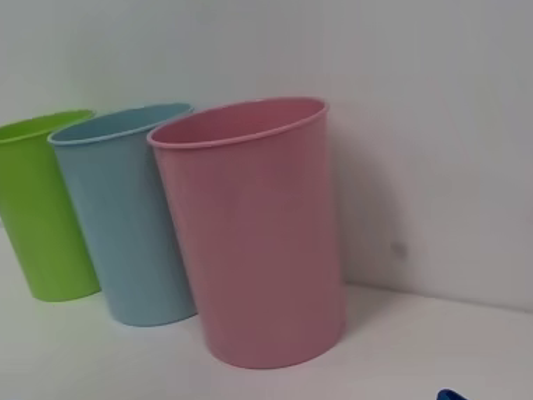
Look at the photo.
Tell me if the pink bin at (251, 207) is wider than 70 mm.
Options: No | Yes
Yes
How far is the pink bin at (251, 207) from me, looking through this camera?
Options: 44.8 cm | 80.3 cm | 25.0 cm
44.8 cm
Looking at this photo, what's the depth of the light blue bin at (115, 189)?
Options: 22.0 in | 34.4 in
22.0 in
